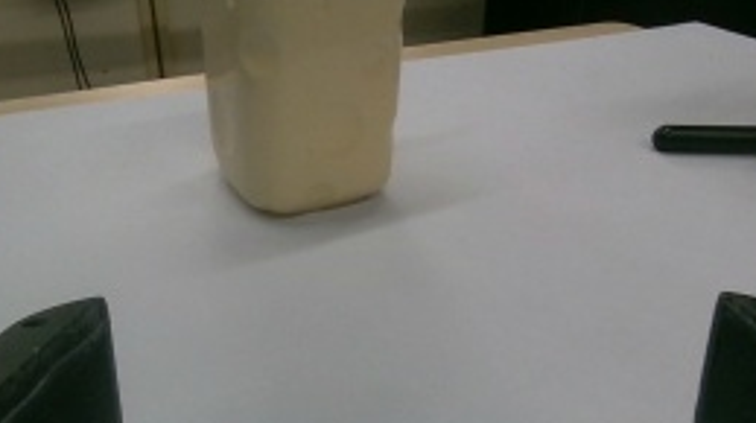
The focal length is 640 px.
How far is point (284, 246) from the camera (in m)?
0.304
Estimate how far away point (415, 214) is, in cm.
33.2
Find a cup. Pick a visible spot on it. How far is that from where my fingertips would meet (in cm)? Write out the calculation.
Where the fingertips would meet: pixel (399, 321), depth ≈ 11.4 cm
Cup: pixel (305, 39), depth ≈ 26.9 cm
Forward = object depth - fingertip depth = 26.9 - 11.4 = 15.5 cm
Right of the fingertips ≈ -2.7 cm
Down from the fingertips ≈ -11.0 cm
Distance = sqrt(forward^2 + right^2 + down^2) = sqrt(15.5^2 + (-2.7)^2 + (-11.0)^2) = 19.2 cm
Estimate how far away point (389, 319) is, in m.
0.261
